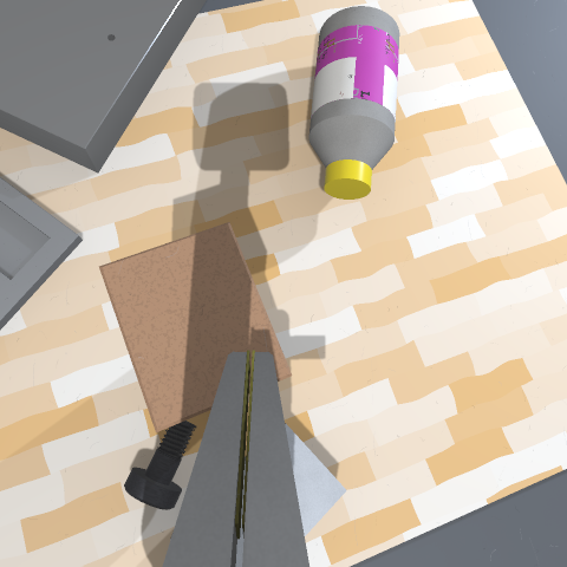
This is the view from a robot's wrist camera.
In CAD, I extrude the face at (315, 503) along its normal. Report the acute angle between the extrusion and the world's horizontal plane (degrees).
90
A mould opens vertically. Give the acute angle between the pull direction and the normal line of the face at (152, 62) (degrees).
90
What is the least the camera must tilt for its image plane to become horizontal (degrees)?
16
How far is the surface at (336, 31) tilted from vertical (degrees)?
44
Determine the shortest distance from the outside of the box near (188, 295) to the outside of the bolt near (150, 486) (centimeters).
0.4
